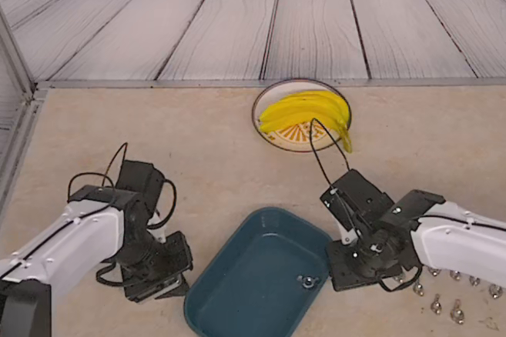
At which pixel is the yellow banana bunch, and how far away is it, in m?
(327, 108), 1.119 m
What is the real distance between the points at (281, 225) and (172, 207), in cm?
21.3
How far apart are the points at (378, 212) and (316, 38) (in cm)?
54.7
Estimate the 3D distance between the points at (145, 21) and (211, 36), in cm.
13.2
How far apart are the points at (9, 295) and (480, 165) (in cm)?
88.5
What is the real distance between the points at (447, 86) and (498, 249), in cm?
72.1
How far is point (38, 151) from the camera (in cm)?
114.7
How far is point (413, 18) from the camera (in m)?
1.15
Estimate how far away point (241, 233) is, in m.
0.94
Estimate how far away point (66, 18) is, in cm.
115.4
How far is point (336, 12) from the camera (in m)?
1.14
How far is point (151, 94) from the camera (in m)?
1.24
